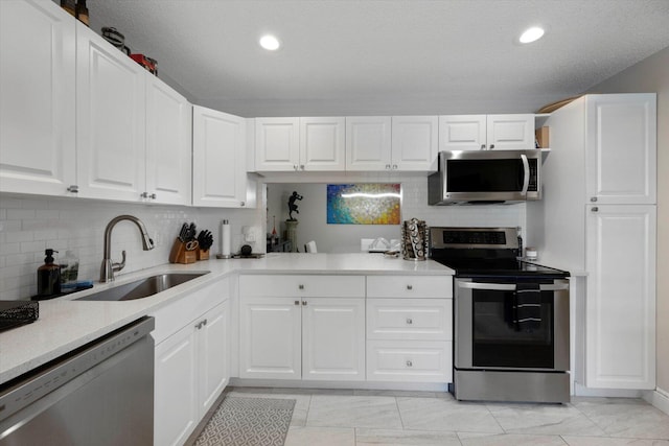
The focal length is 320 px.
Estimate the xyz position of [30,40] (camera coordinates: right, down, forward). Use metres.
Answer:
(-1.08, -0.65, 1.16)

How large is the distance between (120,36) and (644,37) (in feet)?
10.1

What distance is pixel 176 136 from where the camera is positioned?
2.19 meters

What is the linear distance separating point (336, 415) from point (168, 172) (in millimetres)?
1910

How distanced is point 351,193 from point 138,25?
1.92 meters

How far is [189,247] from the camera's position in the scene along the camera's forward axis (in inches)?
103

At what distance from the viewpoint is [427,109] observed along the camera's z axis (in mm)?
3008

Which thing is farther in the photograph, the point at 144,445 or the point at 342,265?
the point at 342,265

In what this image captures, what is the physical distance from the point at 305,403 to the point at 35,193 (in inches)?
76.2

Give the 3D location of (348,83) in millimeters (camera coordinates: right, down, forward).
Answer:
(117, -1165, 2695)

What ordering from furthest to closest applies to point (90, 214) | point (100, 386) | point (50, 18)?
point (90, 214)
point (50, 18)
point (100, 386)

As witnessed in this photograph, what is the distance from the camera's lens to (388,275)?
91.2 inches

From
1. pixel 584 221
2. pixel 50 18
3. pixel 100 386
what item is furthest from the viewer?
pixel 584 221

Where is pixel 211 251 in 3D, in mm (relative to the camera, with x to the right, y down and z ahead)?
(-1147, 263, 3025)

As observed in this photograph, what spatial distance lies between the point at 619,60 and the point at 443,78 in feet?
3.92

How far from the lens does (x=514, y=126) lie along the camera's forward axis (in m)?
2.64

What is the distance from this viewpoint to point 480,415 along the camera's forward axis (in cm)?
212

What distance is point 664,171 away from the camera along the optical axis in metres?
2.13

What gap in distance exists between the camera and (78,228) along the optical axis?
5.78 ft

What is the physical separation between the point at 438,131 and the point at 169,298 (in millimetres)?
2296

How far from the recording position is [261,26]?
6.33 ft

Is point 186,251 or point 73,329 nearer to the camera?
point 73,329
